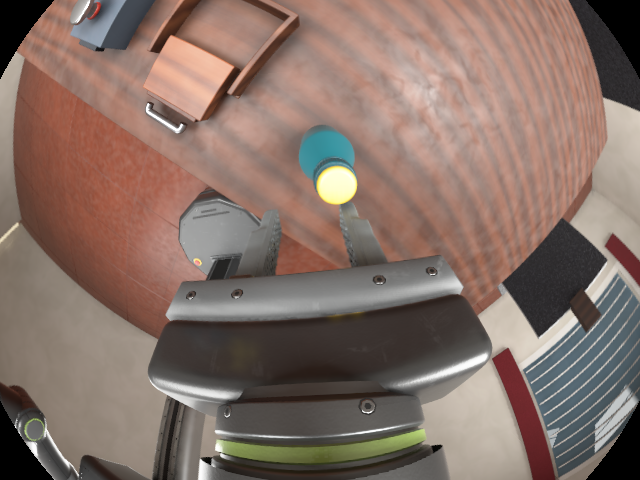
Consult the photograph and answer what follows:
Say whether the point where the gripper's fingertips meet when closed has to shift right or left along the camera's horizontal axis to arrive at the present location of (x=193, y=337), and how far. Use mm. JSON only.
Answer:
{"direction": "left", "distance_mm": 32}

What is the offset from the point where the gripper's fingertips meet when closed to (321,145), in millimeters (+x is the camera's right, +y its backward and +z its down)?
(9, -6, -61)

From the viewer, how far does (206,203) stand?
84.4cm

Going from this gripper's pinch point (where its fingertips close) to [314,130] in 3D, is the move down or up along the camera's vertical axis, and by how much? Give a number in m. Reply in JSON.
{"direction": "up", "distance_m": 0.098}

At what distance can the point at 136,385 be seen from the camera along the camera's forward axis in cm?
144.8

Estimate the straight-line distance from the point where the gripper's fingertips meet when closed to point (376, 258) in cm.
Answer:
7.7

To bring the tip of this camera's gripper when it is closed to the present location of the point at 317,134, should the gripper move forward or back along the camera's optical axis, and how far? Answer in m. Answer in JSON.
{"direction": "forward", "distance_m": 0.021}

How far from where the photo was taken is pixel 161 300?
1.603m

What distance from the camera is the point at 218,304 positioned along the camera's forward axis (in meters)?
0.068

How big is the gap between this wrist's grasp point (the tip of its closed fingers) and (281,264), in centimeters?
126.8

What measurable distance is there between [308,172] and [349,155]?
39 millimetres

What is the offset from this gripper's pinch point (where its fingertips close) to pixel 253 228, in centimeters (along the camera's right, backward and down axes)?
(-28.8, -76.7, -3.3)

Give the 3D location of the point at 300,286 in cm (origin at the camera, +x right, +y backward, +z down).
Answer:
(-0.7, -7.3, 1.6)

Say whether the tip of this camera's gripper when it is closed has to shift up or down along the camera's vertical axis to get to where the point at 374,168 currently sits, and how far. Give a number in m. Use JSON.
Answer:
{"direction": "up", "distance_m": 0.086}

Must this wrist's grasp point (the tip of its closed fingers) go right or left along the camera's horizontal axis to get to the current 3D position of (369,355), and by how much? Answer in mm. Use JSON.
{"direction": "right", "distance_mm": 21}

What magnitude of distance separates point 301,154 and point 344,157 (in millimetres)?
49

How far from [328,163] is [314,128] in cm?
12.3

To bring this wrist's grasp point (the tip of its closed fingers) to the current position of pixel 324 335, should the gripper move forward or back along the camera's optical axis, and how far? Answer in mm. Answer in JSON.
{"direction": "back", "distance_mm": 107}

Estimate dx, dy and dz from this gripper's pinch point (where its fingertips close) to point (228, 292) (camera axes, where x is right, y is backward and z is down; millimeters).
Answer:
(-26, 90, 37)

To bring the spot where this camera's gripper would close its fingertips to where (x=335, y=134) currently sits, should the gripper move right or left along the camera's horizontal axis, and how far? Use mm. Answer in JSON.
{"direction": "right", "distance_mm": 22}
